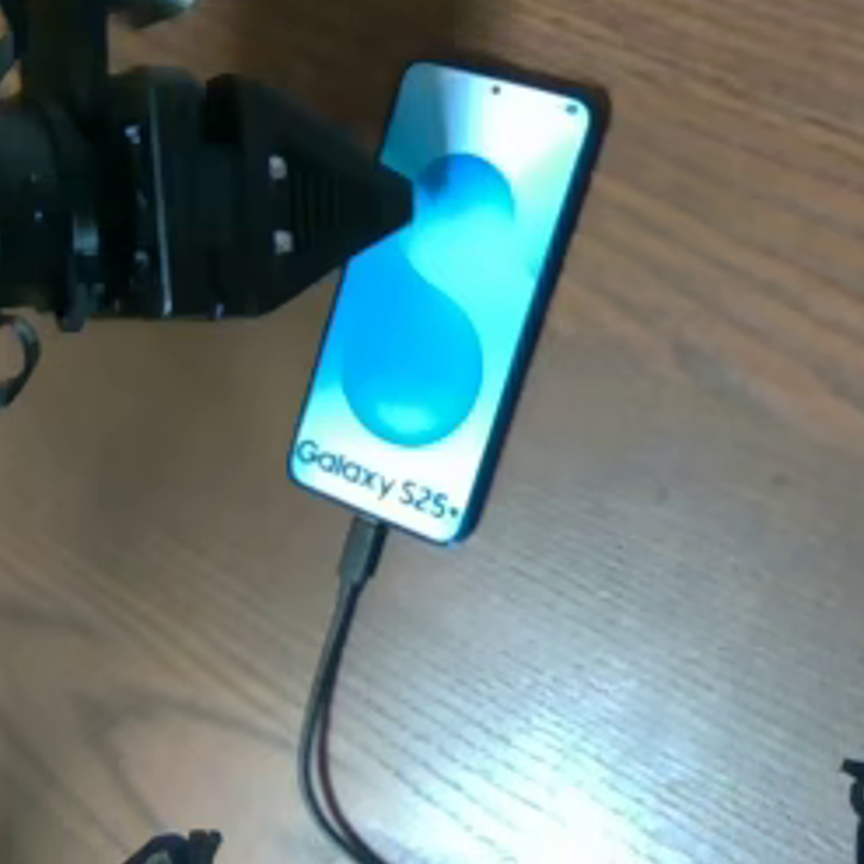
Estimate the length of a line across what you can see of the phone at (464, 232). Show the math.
Physical size ≈ 15.6 cm
Edges: (378, 520), (512, 75)
Apparent size = √((512 - 378)² + (520 - 75)²) = 465 px
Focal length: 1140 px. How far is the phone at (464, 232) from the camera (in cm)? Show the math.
Depth = focal length × physical size / apparent size = 1140 × 15.6 / 465 = 38.2 cm
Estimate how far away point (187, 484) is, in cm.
44.1
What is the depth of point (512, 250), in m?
0.375
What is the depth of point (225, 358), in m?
0.431
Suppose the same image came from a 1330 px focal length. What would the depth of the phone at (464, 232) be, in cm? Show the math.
Depth = focal length × physical size / apparent size = 1330 × 15.6 / 465 = 44.6 cm
